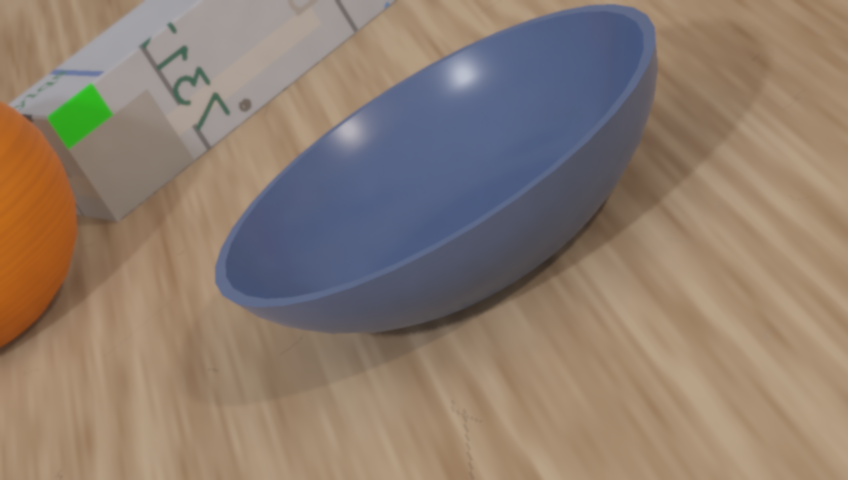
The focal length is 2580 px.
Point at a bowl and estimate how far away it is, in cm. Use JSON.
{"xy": [449, 178], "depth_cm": 64.6}
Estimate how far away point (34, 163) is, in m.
0.725
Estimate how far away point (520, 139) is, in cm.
64.1
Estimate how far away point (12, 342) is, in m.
0.745
